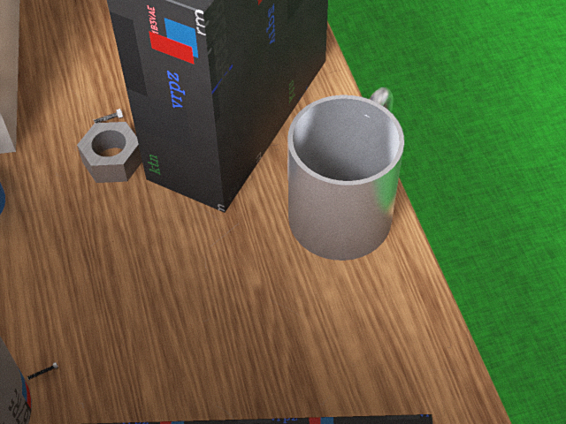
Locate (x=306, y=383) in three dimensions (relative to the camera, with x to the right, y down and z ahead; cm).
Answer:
(1.4, 10.5, 56.1)

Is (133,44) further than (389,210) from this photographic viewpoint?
No

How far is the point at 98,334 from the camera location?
1.907 ft

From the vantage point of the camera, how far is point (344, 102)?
58.3 centimetres

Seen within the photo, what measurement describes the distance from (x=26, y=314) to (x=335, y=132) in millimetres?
234

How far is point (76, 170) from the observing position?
0.656m

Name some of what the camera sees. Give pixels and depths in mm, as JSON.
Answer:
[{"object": "mug", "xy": [344, 155], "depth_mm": 627}]

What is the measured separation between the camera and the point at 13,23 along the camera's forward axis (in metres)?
0.719

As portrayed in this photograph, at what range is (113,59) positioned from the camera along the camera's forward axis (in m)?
0.718

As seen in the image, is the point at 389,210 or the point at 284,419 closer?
the point at 284,419

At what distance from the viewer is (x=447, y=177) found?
66.81 inches

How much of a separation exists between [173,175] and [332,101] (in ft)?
0.407

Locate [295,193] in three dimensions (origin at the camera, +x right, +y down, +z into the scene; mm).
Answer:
(8, -12, 578)

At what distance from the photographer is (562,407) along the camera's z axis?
1.439 metres

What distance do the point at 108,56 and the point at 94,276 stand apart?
0.202m

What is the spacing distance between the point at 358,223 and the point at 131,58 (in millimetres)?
173

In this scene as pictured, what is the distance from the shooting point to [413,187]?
1.685m

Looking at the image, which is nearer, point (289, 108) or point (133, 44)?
point (133, 44)
